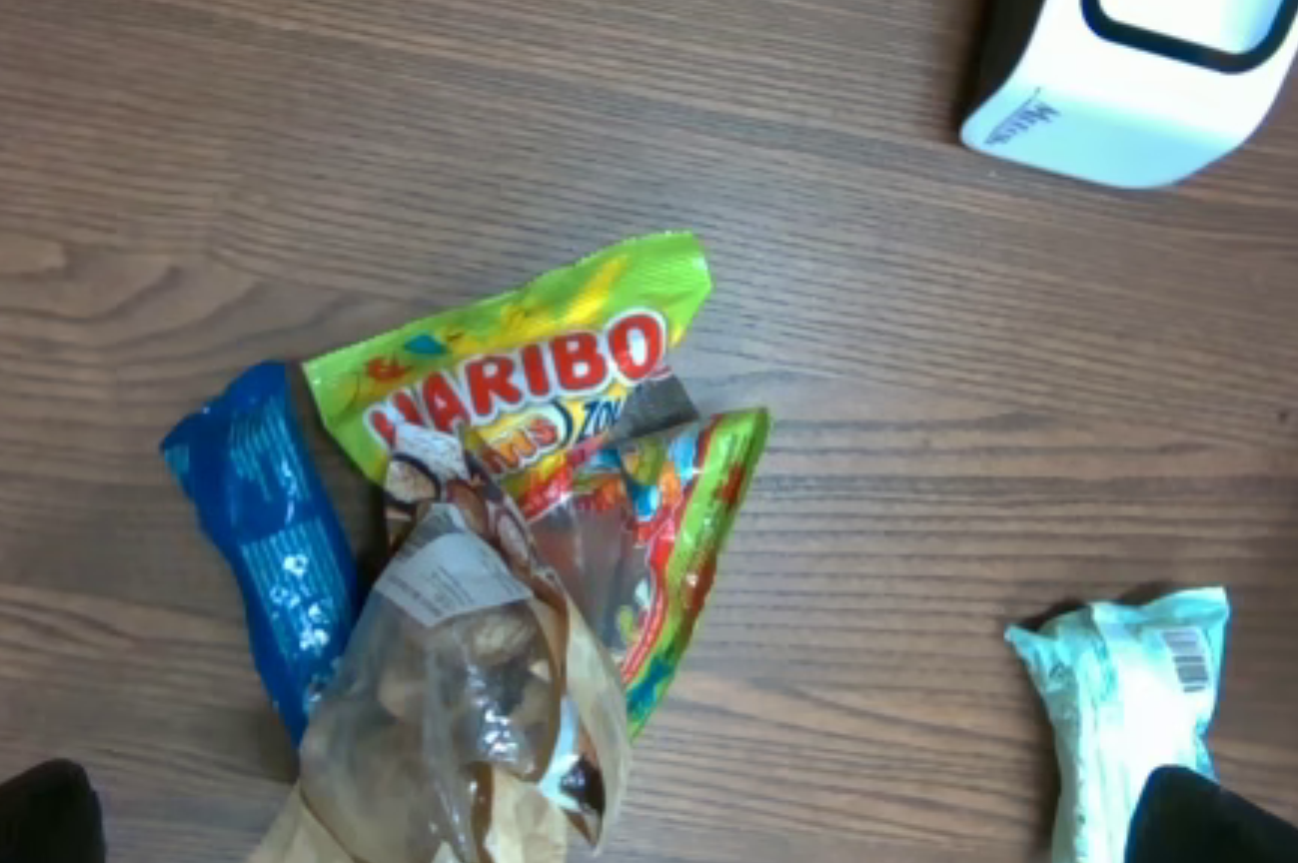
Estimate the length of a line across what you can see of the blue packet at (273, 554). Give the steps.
Actual size ≈ 3.6 cm
Edges: (234, 572), (339, 526)
Apparent size = √((339 - 234)² + (572 - 526)²) = 115 px
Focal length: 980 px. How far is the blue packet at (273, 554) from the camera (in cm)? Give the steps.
Distance from the camera = focal length × actual size / apparent size = 980 × 3.6 / 115 = 30.7 cm
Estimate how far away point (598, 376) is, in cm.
31.2
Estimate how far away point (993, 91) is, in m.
0.339
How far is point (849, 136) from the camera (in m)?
0.370
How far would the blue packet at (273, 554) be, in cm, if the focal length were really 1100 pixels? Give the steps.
Distance from the camera = focal length × actual size / apparent size = 1100 × 3.6 / 115 = 34.4 cm
